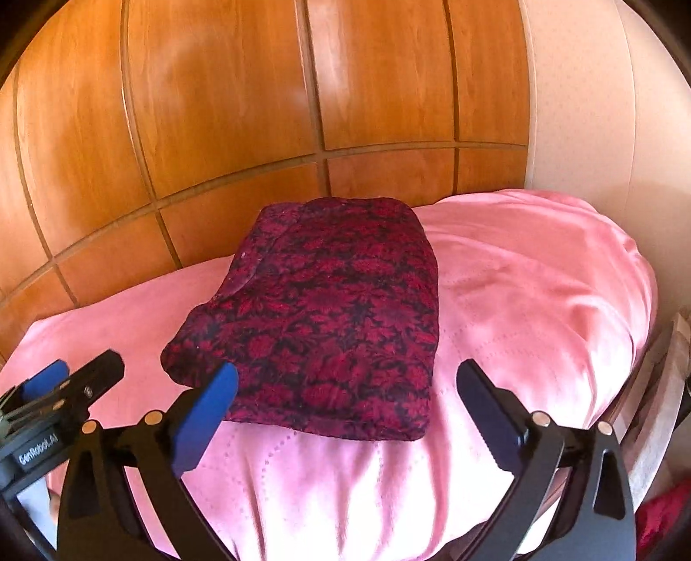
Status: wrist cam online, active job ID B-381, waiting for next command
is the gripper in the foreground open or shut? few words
Open, fingers apart
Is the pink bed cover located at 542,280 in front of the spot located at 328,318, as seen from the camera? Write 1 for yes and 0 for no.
0
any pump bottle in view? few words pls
No, none visible
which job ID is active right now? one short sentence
The active job ID is B-381.
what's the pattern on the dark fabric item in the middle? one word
Floral
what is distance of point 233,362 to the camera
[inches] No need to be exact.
7 in
